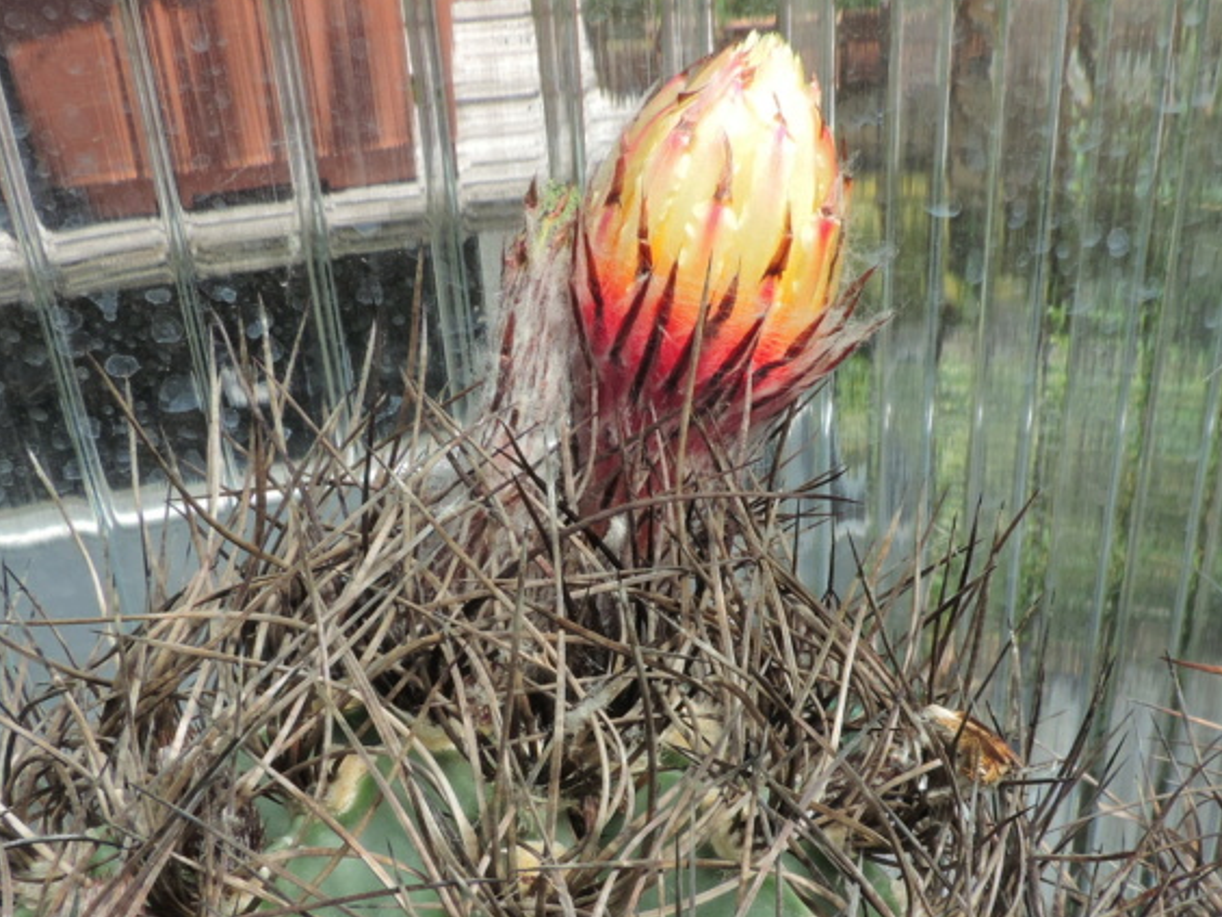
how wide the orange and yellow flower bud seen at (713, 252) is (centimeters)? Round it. 3 cm or so.
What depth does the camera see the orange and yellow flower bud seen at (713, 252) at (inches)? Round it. I'd estimate 9 in.
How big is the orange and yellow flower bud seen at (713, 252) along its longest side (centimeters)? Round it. Best guess, 4 cm.
